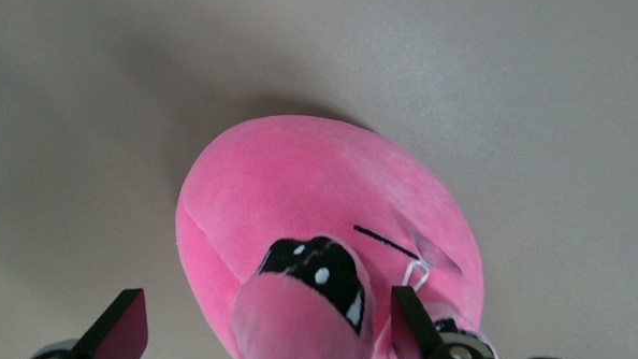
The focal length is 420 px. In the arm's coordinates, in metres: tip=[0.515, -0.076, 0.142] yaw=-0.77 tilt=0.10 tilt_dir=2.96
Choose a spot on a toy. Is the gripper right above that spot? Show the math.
Toy: at (307, 216)
Where the gripper would land: (269, 294)
Offset right in the image ~ 0.014 m
Offset up in the image ~ 0.023 m
Image right, in the arm's axes = (cos(yaw), sin(yaw)) = (cos(-0.77), sin(-0.77)) = (0.718, -0.696)
Image up, in the arm's axes = (-sin(yaw), cos(yaw)) = (0.696, 0.718)
Move = offset right * image right + offset up * image up = 0.014 * (0.718, -0.696) + 0.023 * (0.696, 0.718) = (0.026, 0.007) m
Goal = tip + move = (0.515, -0.076) + (0.026, 0.007) = (0.541, -0.069) m
Distance to move = sqrt(0.026**2 + 0.007**2) = 0.027 m
Lined up (within 0.02 m)? 0.027 >= 0.02, so no
